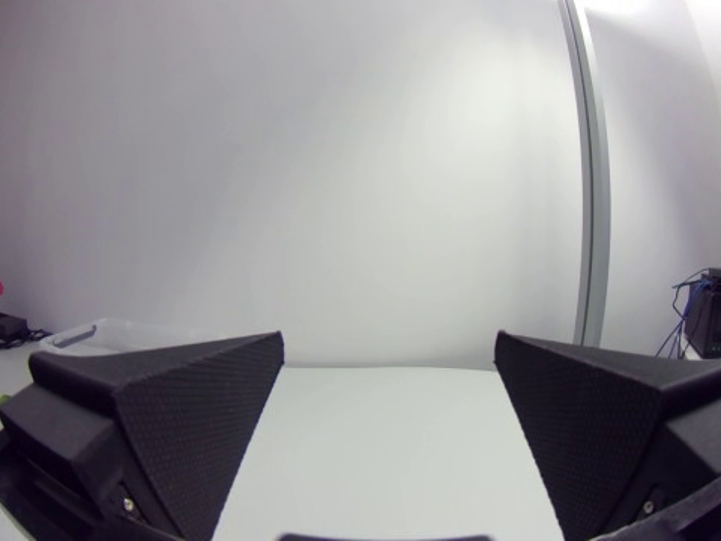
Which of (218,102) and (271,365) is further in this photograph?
(218,102)

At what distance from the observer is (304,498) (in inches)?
14.41

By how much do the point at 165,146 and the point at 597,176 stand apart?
1.04 metres

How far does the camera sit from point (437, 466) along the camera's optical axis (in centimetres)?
42.9

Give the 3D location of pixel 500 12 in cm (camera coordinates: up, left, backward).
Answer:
(79.0, -41.2, -76.0)

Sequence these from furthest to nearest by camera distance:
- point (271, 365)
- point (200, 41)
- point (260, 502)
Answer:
point (200, 41)
point (260, 502)
point (271, 365)

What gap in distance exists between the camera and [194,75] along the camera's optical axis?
2.440ft

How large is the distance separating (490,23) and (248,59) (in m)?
0.70

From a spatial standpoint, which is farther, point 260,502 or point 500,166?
point 500,166

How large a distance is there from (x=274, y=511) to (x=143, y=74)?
1081 millimetres

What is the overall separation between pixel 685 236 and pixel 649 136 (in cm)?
43.7

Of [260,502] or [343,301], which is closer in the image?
[260,502]

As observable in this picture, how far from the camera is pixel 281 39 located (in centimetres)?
74.7

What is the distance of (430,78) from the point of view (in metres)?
0.78

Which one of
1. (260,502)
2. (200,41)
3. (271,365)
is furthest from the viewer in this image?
(200,41)

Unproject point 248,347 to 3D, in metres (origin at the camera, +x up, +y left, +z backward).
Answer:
(-0.020, 0.029, -0.084)

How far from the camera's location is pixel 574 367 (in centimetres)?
6.1

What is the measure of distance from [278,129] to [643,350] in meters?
1.41

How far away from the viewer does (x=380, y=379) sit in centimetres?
75.3

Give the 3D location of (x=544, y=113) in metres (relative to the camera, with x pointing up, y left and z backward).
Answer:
(0.451, -0.522, -0.804)

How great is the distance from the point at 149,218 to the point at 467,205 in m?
0.84

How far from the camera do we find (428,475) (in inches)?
16.18

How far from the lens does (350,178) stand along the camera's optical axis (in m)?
0.80
